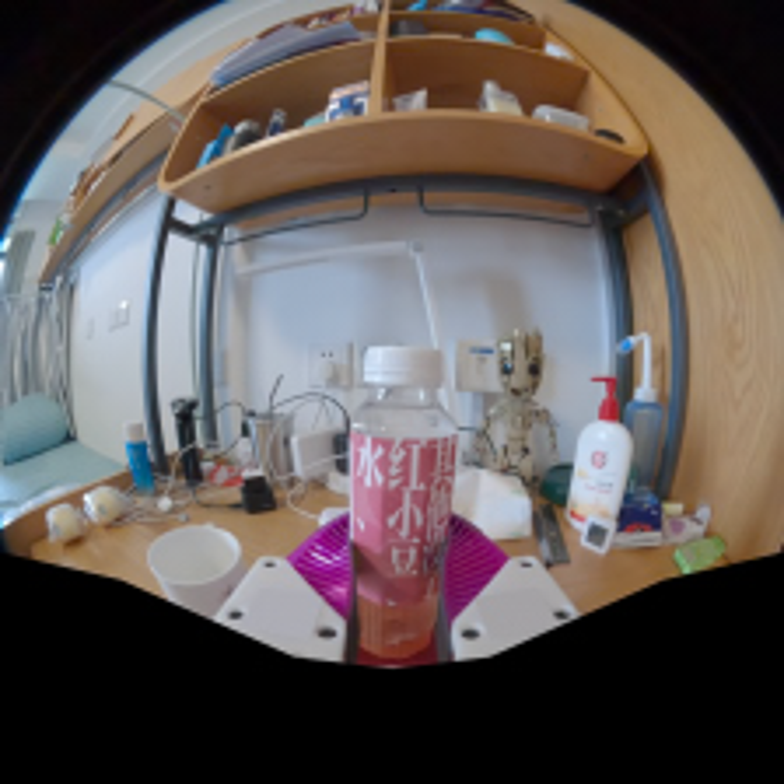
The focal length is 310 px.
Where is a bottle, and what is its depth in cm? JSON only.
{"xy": [404, 446], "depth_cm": 10.4}
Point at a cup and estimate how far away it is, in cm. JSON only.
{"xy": [197, 568], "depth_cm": 17.0}
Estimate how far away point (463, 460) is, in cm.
49.3
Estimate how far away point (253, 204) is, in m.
0.43
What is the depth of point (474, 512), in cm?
32.7
